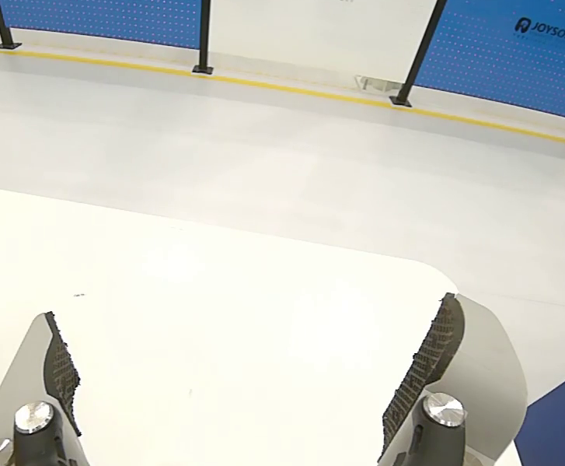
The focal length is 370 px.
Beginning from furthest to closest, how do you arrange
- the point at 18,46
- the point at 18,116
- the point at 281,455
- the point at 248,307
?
1. the point at 18,46
2. the point at 18,116
3. the point at 248,307
4. the point at 281,455

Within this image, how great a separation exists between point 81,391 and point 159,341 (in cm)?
8.0

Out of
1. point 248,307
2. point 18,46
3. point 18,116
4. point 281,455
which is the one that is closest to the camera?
point 281,455

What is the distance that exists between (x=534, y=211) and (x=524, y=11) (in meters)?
1.328

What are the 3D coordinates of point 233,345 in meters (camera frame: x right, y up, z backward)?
(-0.055, -0.113, -0.355)

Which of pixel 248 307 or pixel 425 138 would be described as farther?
pixel 425 138

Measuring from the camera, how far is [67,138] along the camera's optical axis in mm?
1755

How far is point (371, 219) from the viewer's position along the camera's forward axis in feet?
5.547

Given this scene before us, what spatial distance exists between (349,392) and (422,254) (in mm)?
1326

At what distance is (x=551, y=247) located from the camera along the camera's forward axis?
1.800 metres

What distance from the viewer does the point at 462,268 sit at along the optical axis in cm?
155.9

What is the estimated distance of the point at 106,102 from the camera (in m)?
2.084

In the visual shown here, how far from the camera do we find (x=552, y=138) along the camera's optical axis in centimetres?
286.8

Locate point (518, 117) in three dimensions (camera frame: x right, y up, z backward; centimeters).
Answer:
(163.1, 79.3, -286.8)

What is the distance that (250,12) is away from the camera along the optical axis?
96.90 inches

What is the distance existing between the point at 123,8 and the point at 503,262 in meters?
2.577

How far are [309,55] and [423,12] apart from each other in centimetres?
72.5

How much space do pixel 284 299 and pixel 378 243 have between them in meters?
1.222

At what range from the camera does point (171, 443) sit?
0.889ft

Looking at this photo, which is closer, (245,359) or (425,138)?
(245,359)

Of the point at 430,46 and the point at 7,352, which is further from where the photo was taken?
the point at 430,46

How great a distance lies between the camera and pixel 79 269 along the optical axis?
385 millimetres

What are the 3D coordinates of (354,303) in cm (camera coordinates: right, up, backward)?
(7.5, -8.5, -43.0)
